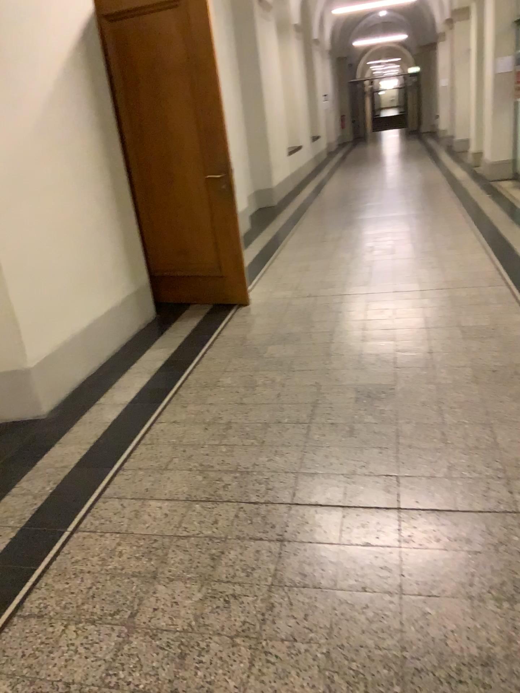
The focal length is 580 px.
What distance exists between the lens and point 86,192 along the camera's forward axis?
146 inches

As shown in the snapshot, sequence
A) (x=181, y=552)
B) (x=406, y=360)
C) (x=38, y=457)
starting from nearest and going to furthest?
(x=181, y=552)
(x=38, y=457)
(x=406, y=360)

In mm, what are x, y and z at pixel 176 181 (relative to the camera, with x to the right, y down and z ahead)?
(-638, -1215, 4438)

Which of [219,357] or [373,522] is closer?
[373,522]

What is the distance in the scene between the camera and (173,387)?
3295 millimetres

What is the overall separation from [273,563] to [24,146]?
2492 millimetres

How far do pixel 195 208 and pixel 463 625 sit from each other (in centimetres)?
353

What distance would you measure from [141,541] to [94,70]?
10.6 feet

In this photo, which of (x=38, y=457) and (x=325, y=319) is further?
(x=325, y=319)

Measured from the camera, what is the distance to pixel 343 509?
2.13 meters

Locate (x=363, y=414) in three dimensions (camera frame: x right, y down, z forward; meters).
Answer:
(0.50, 0.36, 2.77)

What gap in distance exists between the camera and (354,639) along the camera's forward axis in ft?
5.27

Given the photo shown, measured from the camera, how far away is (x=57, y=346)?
3.35 m

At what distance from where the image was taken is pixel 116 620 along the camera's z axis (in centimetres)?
177

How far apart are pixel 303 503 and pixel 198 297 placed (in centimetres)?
285

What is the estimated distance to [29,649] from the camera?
67.1 inches

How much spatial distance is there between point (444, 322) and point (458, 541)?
6.78 feet

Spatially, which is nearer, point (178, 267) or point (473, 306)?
point (473, 306)

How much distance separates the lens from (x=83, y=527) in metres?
2.20

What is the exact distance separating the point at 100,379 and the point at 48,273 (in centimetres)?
71

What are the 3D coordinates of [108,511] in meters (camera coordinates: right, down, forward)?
(-0.60, 0.69, 2.28)

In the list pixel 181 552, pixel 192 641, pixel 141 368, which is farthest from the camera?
pixel 141 368

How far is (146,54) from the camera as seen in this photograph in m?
4.15
